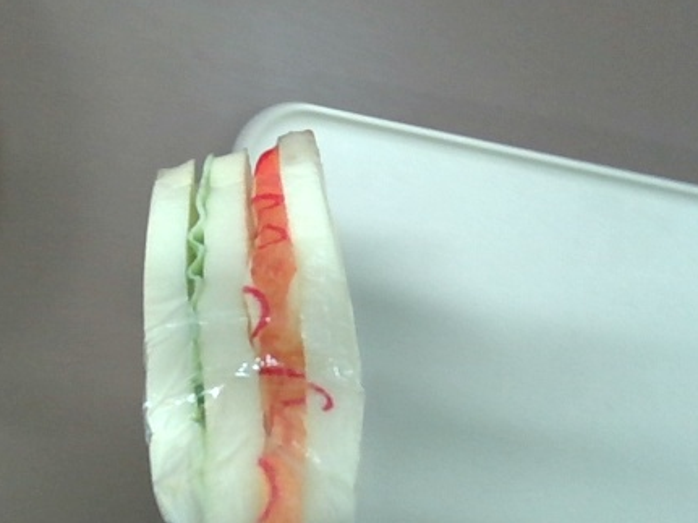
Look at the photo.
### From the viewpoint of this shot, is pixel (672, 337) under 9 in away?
no

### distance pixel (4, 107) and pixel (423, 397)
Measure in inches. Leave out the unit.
11.2

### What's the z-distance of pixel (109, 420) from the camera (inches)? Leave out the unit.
14.2

